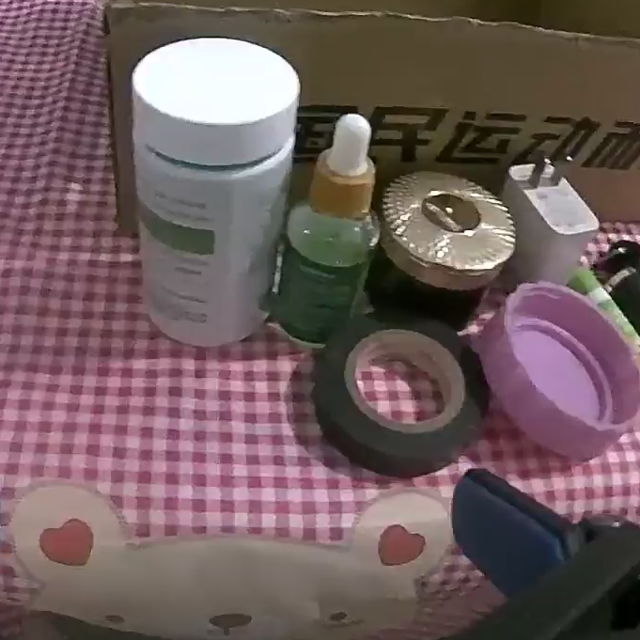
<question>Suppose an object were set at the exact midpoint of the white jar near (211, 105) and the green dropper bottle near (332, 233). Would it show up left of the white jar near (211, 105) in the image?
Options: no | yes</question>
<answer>no</answer>
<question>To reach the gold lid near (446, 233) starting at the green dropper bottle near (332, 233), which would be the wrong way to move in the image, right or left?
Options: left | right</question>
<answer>left</answer>
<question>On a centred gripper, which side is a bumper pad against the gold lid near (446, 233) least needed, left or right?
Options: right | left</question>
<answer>left</answer>
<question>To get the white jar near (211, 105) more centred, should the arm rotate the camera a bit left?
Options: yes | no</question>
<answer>yes</answer>
